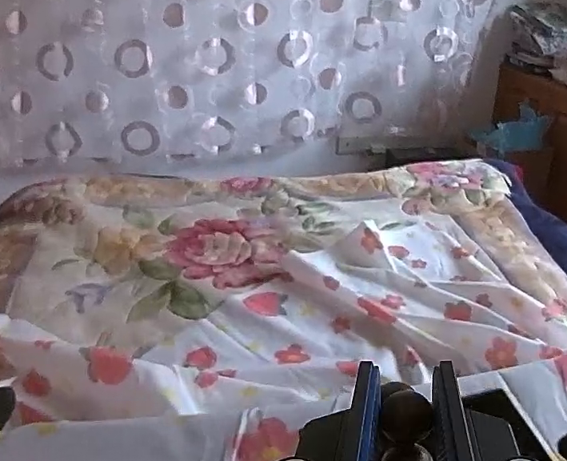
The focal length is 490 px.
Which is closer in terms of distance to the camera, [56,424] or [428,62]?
[56,424]

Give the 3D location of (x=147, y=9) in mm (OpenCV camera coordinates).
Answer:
(-550, -814, 1680)

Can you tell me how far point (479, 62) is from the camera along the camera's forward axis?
6.503 feet

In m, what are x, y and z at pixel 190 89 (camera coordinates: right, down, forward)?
(-0.380, -0.544, 1.860)

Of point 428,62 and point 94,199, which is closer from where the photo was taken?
point 94,199

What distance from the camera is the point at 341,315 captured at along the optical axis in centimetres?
82.7

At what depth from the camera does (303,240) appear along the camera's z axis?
1.054m

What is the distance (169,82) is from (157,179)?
68.3 cm

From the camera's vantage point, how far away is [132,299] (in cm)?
88.3

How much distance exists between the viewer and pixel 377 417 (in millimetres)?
101

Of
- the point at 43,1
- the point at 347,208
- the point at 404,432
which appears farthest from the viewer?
the point at 43,1

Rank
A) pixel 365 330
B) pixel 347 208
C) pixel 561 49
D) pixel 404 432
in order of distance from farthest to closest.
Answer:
pixel 561 49
pixel 347 208
pixel 365 330
pixel 404 432

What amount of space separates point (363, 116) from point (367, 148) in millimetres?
145

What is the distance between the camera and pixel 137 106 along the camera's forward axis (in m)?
1.852

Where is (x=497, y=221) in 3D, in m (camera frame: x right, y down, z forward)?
(0.510, -0.025, 1.107)

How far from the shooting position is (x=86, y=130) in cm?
184.8

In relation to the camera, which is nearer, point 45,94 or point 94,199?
point 94,199

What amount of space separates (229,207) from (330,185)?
28.3 centimetres

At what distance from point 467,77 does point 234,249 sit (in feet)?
4.898

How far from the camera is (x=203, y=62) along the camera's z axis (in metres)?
1.819

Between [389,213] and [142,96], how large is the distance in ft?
3.799

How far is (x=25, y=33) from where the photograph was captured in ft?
5.297

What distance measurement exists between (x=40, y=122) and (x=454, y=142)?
178.7 cm
